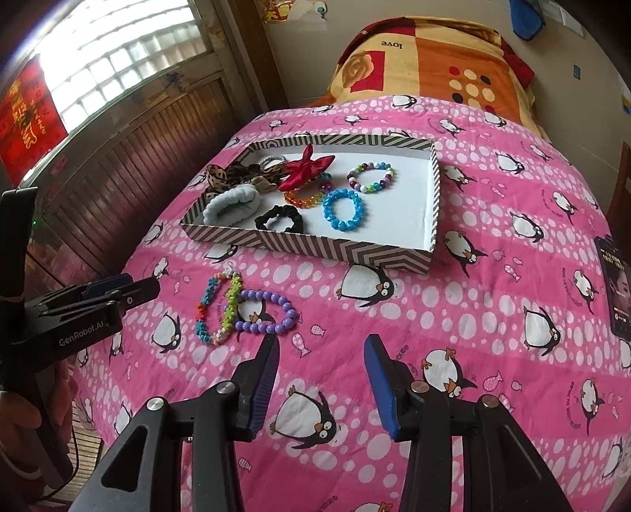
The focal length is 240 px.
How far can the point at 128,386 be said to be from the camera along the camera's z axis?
0.21 metres

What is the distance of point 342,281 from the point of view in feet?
0.78

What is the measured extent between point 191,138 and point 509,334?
2.545 feet

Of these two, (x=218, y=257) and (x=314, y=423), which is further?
(x=218, y=257)

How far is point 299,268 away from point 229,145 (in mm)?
412

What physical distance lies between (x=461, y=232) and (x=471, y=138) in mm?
232

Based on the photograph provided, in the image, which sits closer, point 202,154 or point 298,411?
point 298,411

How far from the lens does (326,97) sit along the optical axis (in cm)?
55.1

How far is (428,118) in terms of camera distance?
0.35m

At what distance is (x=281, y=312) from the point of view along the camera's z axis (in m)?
0.23

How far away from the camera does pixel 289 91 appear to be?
0.71m

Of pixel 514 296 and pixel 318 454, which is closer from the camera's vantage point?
pixel 318 454

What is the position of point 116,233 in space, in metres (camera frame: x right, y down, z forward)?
(-0.468, -0.108, 0.414)

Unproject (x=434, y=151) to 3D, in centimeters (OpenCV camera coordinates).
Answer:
(16.1, -17.7, 27.5)

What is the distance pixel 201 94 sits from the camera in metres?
0.48

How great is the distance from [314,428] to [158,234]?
399 mm

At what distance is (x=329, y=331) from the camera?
21.2 centimetres

